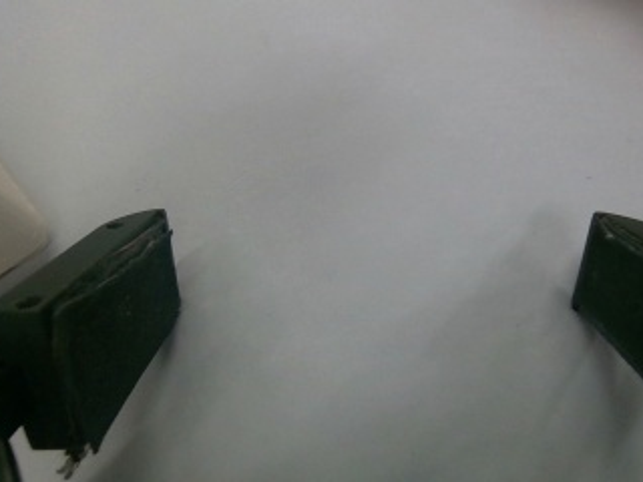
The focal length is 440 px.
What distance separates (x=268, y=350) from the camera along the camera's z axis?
0.096 m

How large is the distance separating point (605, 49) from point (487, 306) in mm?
96

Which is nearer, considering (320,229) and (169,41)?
(320,229)

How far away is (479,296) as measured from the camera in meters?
0.099

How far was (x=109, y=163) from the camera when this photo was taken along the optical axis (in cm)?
11.6

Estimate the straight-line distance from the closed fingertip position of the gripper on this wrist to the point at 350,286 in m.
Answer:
0.016

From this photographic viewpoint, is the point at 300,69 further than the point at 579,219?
Yes

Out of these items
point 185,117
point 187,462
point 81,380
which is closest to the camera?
point 81,380

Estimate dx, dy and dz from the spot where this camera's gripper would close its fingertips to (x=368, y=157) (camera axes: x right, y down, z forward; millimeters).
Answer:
(-4, -24, 4)

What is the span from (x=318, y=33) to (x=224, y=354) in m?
0.098

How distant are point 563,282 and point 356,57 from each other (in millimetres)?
85

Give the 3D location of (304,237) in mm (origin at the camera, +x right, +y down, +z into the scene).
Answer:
(-4, -1, 106)

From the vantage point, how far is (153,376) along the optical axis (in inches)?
3.70

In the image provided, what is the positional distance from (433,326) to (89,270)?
0.068m

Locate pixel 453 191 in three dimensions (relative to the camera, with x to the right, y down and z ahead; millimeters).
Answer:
(34, -13, 111)

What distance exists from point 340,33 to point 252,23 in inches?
1.08

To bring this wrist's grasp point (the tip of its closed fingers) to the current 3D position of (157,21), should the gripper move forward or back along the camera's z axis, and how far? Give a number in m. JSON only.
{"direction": "forward", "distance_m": 0.026}

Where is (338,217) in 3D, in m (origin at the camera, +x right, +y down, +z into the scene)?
(0.004, -0.006, 0.108)

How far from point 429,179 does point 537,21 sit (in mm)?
72

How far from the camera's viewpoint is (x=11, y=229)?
9.6 cm

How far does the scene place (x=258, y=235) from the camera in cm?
10.7

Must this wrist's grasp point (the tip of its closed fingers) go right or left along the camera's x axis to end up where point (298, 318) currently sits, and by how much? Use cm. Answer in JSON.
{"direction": "left", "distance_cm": 2.2}

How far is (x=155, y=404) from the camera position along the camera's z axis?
9.2 cm

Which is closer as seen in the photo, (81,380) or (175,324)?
(81,380)

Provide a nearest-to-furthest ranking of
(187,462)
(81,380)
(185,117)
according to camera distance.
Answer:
(81,380) < (187,462) < (185,117)

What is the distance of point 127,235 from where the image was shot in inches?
3.02

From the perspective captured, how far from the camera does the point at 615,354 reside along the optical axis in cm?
9.3
